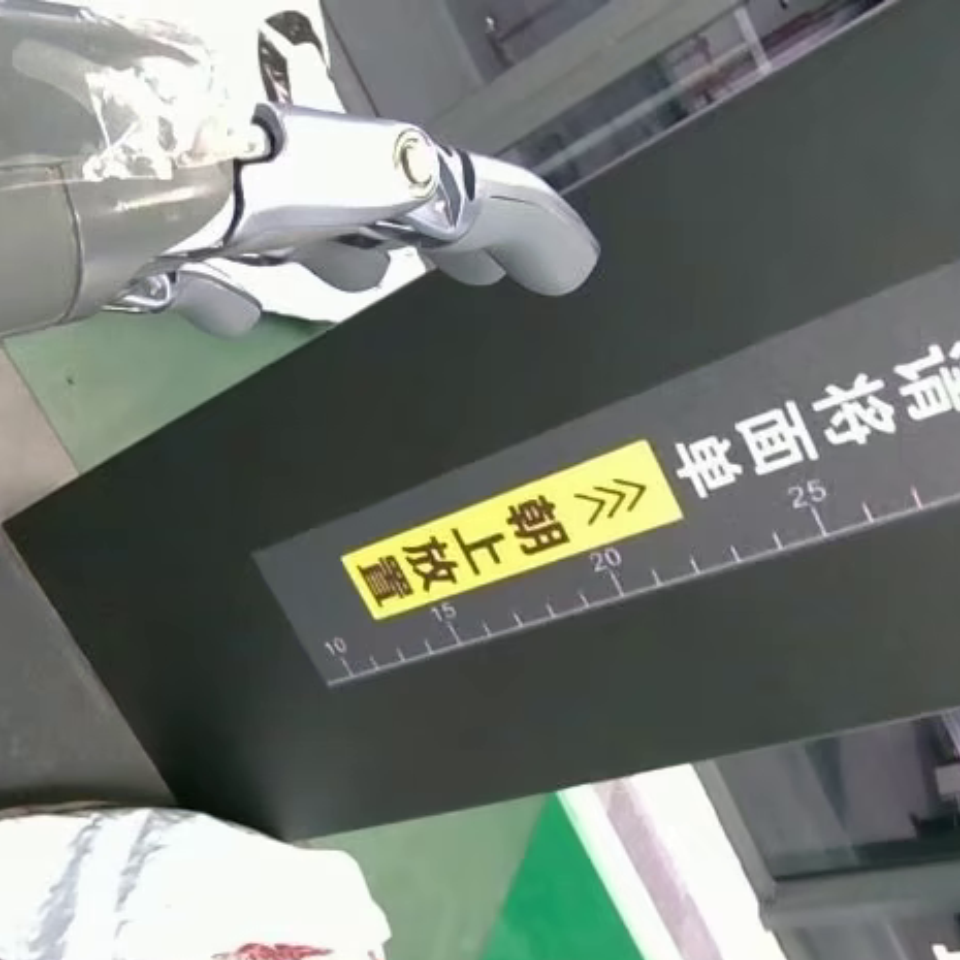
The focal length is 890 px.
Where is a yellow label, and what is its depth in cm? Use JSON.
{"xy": [595, 504], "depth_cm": 19.4}
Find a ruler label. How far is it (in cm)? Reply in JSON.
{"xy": [936, 397], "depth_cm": 16.0}
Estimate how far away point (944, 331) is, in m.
0.156
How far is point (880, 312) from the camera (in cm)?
15.9
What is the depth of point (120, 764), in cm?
27.9
